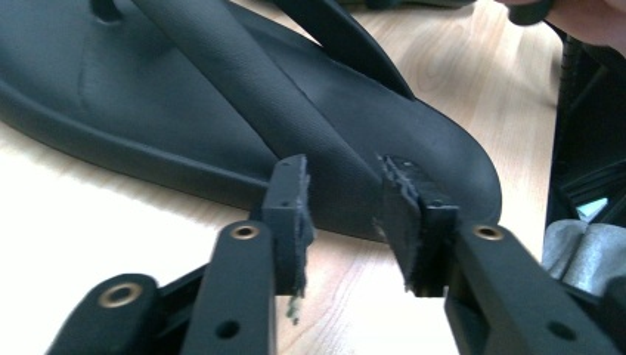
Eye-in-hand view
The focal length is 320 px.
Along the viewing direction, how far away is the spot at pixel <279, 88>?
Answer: Around 4.1in.
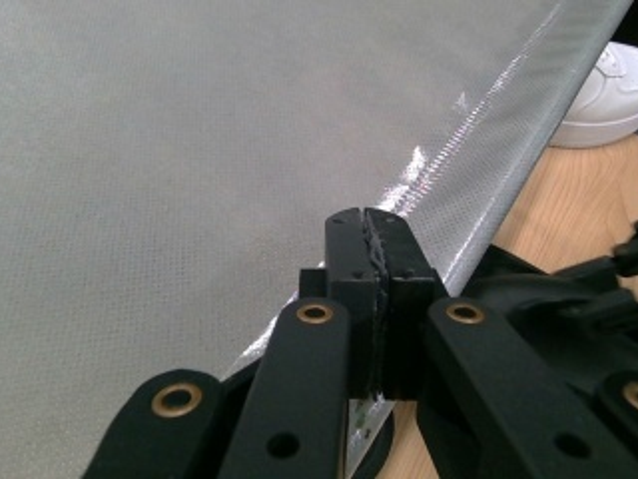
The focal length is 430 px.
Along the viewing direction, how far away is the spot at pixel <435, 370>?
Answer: Around 3.0in.
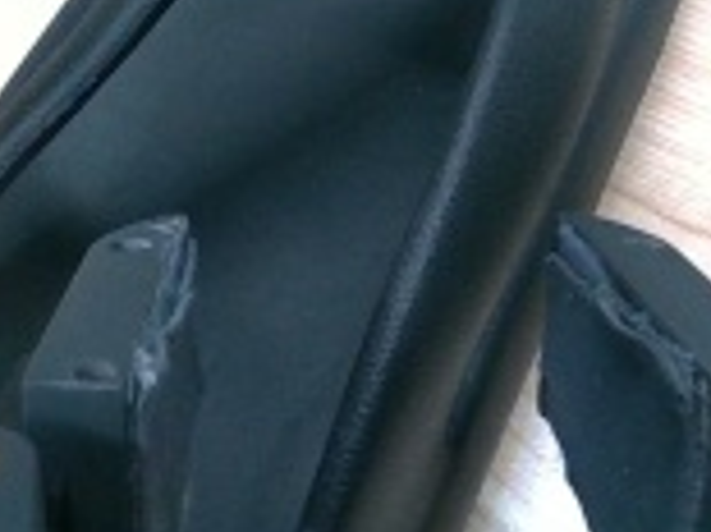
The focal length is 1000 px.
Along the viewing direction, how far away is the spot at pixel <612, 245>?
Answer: Around 3.7in.
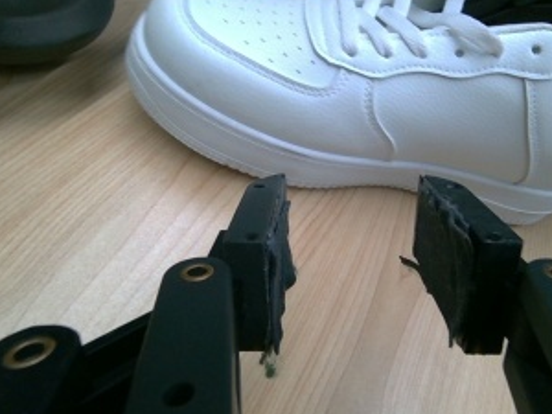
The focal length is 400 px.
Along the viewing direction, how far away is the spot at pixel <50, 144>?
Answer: Around 7.4in.
